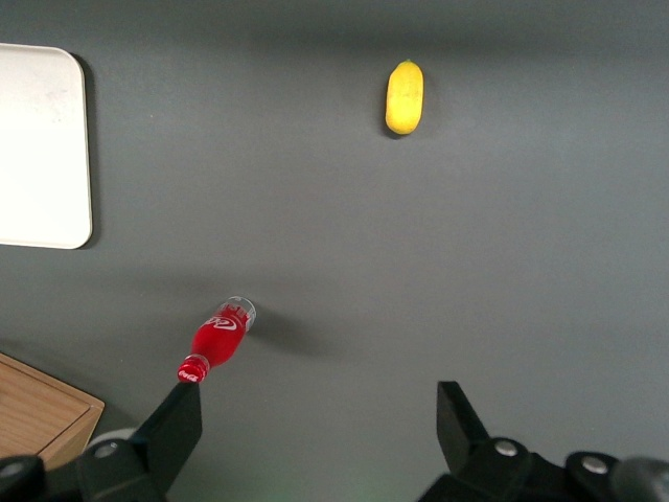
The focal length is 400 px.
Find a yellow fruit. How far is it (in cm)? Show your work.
Pixel: (402, 101)
Opposite edges: (402, 134), (407, 60)
Size in the image = sqrt((407 - 402)^2 + (134 - 60)^2) = 74 px
Physical size ≈ 9.0 cm
Depth = focal length * physical size / size in the image = 400 * 9.0 / 74 = 48.6 cm
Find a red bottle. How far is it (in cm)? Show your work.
Pixel: (216, 339)
Opposite edges: (199, 330), (233, 353)
Size in the image = sqrt((233 - 199)^2 + (353 - 330)^2) = 41 px
Physical size ≈ 4.9 cm
Depth = focal length * physical size / size in the image = 400 * 4.9 / 41 = 47.8 cm
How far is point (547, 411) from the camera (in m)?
0.63
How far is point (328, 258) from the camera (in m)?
0.58
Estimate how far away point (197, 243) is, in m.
0.58
